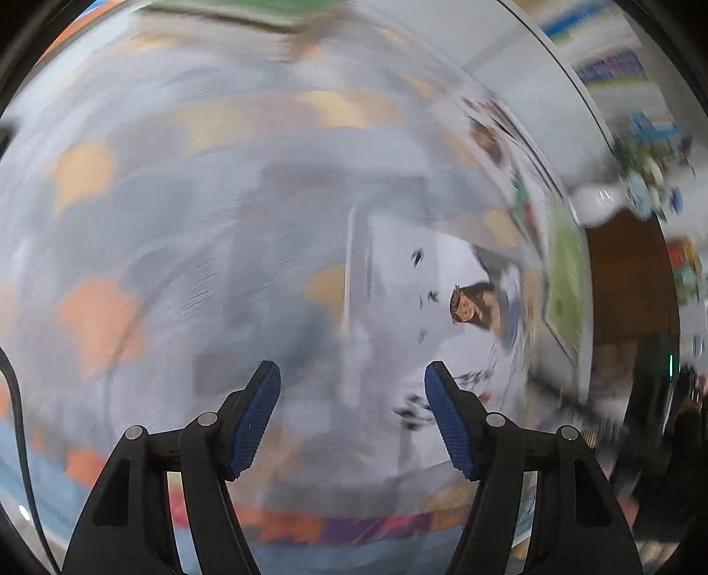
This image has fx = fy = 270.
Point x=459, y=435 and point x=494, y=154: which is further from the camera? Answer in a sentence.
When point x=459, y=435 and point x=494, y=154 are compared by camera distance, the farther is point x=494, y=154.

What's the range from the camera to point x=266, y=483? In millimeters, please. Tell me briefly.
The range from the camera to point x=266, y=483 is 114 mm.

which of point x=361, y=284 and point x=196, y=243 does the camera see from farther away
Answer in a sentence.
Comparing how far point x=361, y=284 and point x=196, y=243 are from the camera, the farther is point x=361, y=284.

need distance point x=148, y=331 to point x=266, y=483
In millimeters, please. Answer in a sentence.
The direct distance between point x=148, y=331 and point x=266, y=483 works out to 98 mm.

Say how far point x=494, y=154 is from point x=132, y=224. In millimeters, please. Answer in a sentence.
The vector from point x=494, y=154 to point x=132, y=224 has a length of 369 mm.

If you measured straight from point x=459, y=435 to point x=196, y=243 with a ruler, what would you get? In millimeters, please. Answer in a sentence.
Measured point to point, point x=459, y=435 and point x=196, y=243 are 142 mm apart.

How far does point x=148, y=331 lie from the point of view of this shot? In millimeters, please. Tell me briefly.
By my estimate, point x=148, y=331 is 103 mm from the camera.

